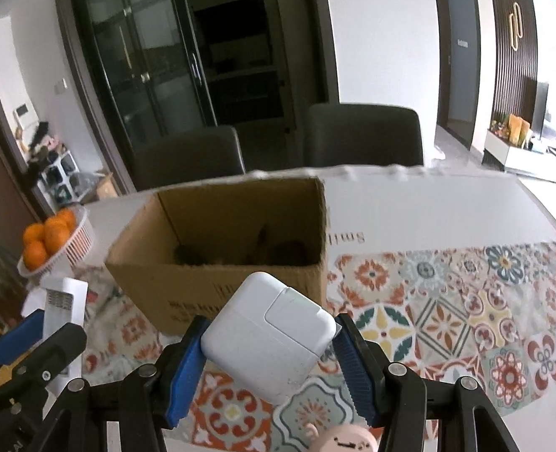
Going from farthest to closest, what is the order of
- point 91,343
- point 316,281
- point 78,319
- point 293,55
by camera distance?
point 293,55 → point 91,343 → point 316,281 → point 78,319

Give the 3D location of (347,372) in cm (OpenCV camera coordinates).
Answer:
(2.8, 5.6, 8.6)

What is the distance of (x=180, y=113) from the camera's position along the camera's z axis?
1.43 metres

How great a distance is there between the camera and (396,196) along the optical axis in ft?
1.66

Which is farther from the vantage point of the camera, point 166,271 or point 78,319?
point 166,271

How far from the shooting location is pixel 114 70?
1.19m

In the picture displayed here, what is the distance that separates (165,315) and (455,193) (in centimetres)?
61.3

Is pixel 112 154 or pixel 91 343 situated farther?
pixel 112 154

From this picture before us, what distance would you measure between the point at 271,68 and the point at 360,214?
9.695ft

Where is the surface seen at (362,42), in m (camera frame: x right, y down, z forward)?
(0.428, -0.944, 1.016)

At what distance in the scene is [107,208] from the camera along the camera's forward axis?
670 millimetres

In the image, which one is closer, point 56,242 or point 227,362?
point 227,362

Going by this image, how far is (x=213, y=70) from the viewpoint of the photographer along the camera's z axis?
274.2cm

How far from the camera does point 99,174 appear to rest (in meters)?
1.49

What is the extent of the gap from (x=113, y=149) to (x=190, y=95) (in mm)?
691

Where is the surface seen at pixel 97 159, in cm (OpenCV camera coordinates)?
(-129.2, -52.3, 149.5)

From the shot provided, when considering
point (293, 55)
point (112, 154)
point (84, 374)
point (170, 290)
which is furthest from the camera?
point (112, 154)

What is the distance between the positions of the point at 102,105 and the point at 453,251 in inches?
77.75

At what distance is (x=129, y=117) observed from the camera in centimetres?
142.8

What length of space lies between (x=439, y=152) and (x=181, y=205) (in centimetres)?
191.4

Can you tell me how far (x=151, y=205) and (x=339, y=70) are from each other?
1222 mm

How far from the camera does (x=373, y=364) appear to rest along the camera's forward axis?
0.07 m

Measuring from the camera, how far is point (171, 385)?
6.5 centimetres
